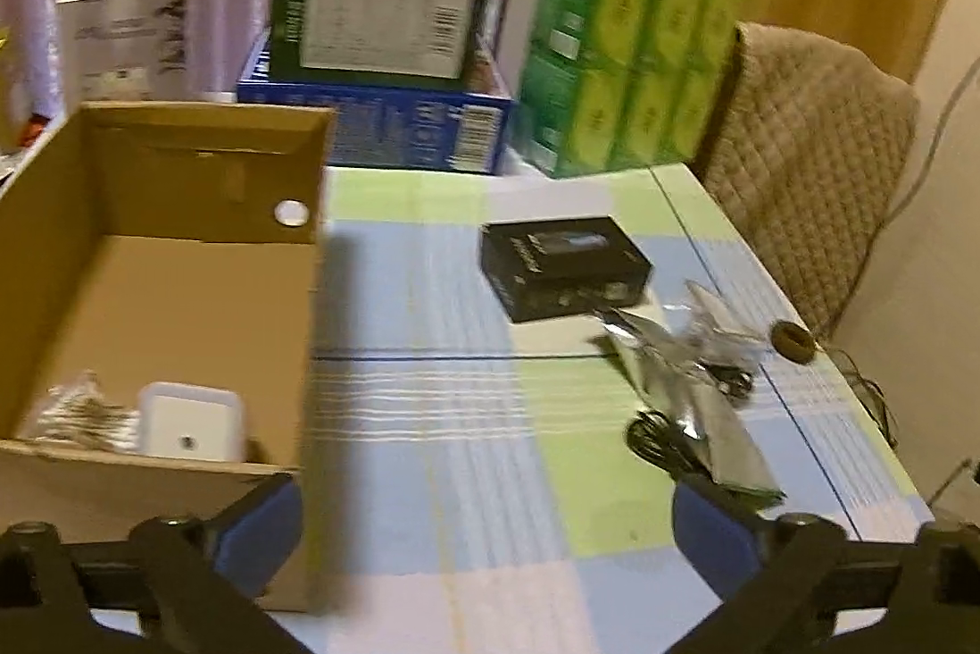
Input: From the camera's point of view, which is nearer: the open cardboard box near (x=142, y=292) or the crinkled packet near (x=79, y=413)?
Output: the crinkled packet
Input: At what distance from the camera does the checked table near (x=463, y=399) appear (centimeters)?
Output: 46.3 centimeters
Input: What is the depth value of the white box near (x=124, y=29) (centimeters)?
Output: 52.2 centimeters
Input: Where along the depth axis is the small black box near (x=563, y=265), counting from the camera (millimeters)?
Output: 531 millimeters
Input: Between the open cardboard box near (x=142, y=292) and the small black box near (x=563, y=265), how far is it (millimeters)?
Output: 337 millimeters
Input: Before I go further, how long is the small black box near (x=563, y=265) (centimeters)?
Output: 14.3 centimeters
